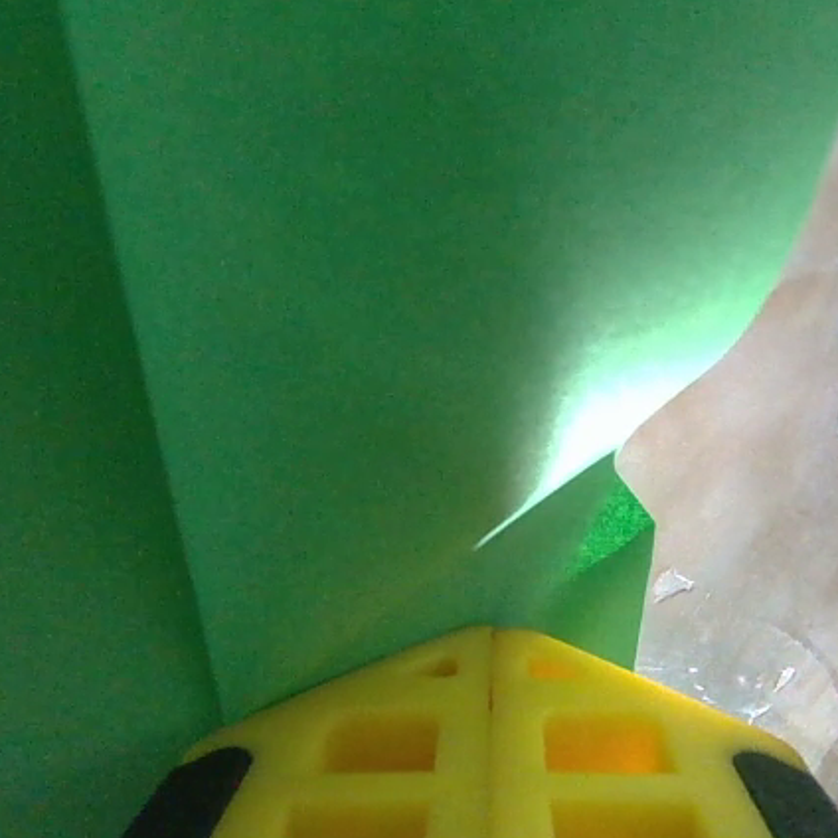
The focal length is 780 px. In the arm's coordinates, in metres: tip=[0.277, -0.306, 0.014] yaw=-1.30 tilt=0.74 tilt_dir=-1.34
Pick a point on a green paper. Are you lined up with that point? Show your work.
Green paper: pixel (380, 259)
Where the gripper would land if lowered straight down: (488, 666)
Error right in the image ≈ -0.013 m
Error up in the image ≈ 0.053 m
Image right, in the arm's axes = (cos(yaw), sin(yaw)) = (cos(-1.30), sin(-1.30)) = (0.267, -0.964)
Image up, in the arm's axes = (-sin(yaw), cos(yaw)) = (0.964, 0.267)
Move = error right × image right + error up × image up = -0.013 × (0.267, -0.964) + 0.053 × (0.964, 0.267) = (0.048, 0.027) m
Target = tip + move = (0.277, -0.306) + (0.048, 0.027) = (0.325, -0.279) m
Length of the move = √(0.048² + 0.027²) = 0.055 m
Lined up (within 0.02 m)? 0.055 ≥ 0.02, so no
